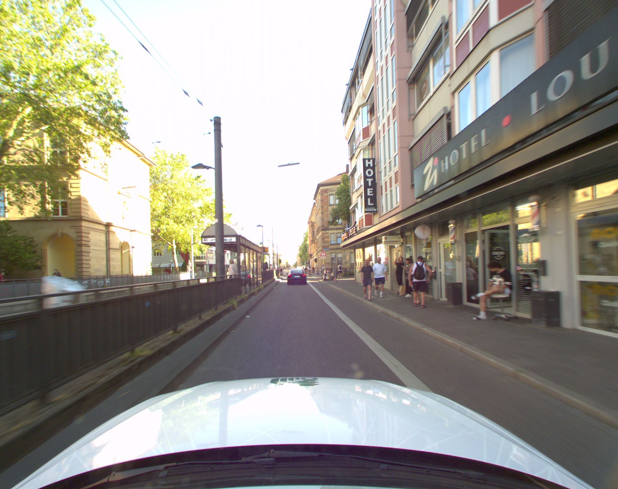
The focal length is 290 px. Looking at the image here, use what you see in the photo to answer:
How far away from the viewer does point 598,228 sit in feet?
20.7

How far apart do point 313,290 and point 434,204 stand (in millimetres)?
12111

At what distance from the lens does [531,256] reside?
7201 mm

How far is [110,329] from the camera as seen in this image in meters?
3.28

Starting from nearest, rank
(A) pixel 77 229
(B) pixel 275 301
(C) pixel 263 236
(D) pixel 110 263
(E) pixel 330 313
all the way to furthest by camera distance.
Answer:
(E) pixel 330 313 → (B) pixel 275 301 → (C) pixel 263 236 → (A) pixel 77 229 → (D) pixel 110 263

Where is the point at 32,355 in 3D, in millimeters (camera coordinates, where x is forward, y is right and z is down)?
(2262, -2349, 929)

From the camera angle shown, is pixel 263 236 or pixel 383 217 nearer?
pixel 383 217

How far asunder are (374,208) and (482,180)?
9.57 meters

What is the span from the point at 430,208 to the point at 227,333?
24.4 ft

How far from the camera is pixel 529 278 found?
7.44 metres

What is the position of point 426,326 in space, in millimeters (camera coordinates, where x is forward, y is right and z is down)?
(7105, 2809, 1969)

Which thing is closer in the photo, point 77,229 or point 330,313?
point 330,313

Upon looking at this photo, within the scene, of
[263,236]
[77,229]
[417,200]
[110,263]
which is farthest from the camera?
[110,263]

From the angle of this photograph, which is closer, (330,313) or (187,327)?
(187,327)

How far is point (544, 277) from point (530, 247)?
846 mm

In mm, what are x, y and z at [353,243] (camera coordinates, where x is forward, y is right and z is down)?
(22253, 3301, -17)

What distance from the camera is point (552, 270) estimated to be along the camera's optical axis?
654 centimetres

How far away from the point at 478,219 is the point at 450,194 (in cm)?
151

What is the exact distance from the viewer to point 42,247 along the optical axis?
24235 millimetres

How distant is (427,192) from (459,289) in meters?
3.28

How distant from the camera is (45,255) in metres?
24.4

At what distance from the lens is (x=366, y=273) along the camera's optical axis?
13.2 m

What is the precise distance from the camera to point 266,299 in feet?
47.4
